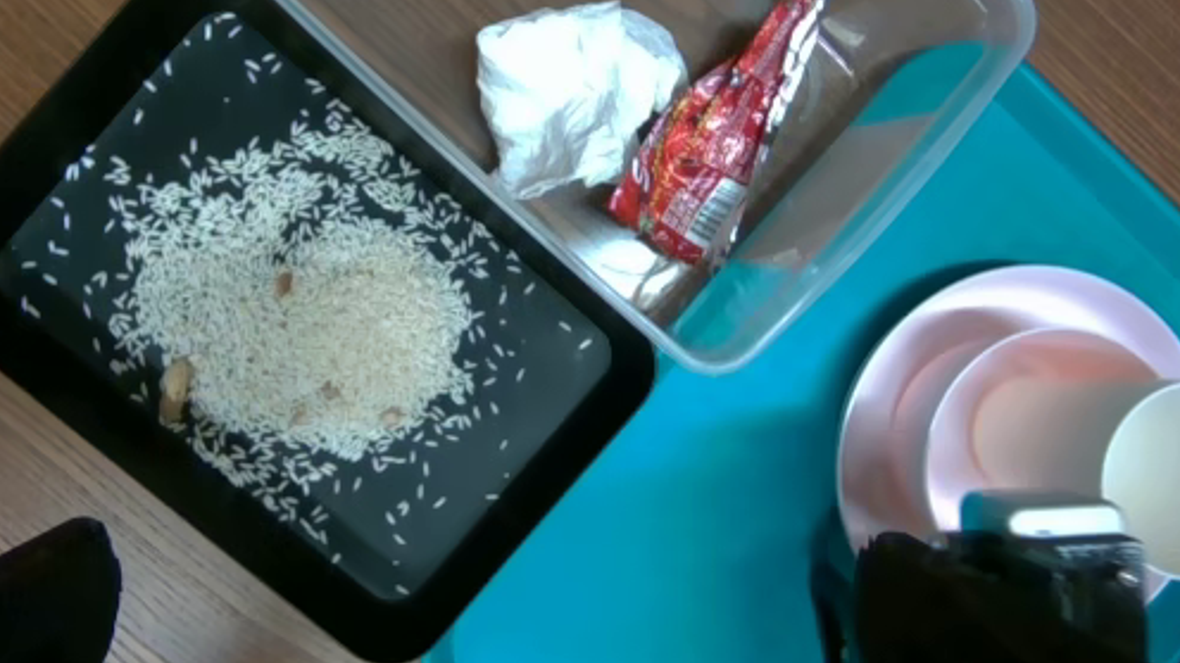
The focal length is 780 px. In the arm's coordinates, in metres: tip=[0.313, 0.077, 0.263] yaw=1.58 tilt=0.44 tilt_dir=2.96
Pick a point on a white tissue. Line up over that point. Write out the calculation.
White tissue: pixel (579, 65)
Spot straight below the gripper: (438, 347)
Gap right in the image ≈ 0.053 m
Gap up in the image ≈ 0.119 m
Image right, in the arm's axes = (cos(yaw), sin(yaw)) = (cos(1.58), sin(1.58)) = (-0.009, 1.000)
Image up, in the arm's axes = (-sin(yaw), cos(yaw)) = (-1.000, -0.009)
Move = gap right × image right + gap up × image up = 0.053 × (-0.009, 1.000) + 0.119 × (-1.000, -0.009) = (-0.119, 0.052) m
New position = tip + move = (0.313, 0.077) + (-0.119, 0.052) = (0.194, 0.129) m
Length of the move = √((-0.119)² + 0.052²) = 0.130 m
Lined up before the move (within 0.02 m)? 0.130 ≥ 0.02, so no
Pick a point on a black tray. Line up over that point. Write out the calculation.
Black tray: pixel (384, 597)
Spot straight below the gripper: (438, 347)
Gap right in the image ≈ -0.025 m
Gap up in the image ≈ -0.120 m
Image right, in the arm's axes = (cos(yaw), sin(yaw)) = (cos(1.58), sin(1.58)) = (-0.009, 1.000)
Image up, in the arm's axes = (-sin(yaw), cos(yaw)) = (-1.000, -0.009)
Move = gap right × image right + gap up × image up = -0.025 × (-0.009, 1.000) + (-0.120) × (-1.000, -0.009) = (0.120, -0.024) m
New position = tip + move = (0.313, 0.077) + (0.120, -0.024) = (0.433, 0.053) m
Length of the move = √(0.120² + (-0.024)²) = 0.122 m
Lined up before the move (within 0.02 m)? 0.122 ≥ 0.02, so no
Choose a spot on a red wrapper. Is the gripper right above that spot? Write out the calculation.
Red wrapper: pixel (681, 193)
Spot straight below the gripper: (438, 347)
Gap right in the image ≈ 0.101 m
Gap up in the image ≈ 0.070 m
Image right, in the arm's axes = (cos(yaw), sin(yaw)) = (cos(1.58), sin(1.58)) = (-0.009, 1.000)
Image up, in the arm's axes = (-sin(yaw), cos(yaw)) = (-1.000, -0.009)
Move = gap right × image right + gap up × image up = 0.101 × (-0.009, 1.000) + 0.070 × (-1.000, -0.009) = (-0.071, 0.100) m
New position = tip + move = (0.313, 0.077) + (-0.071, 0.100) = (0.242, 0.177) m
Length of the move = √((-0.071)² + 0.100²) = 0.123 m
Lined up (within 0.02 m)? 0.123 ≥ 0.02, so no
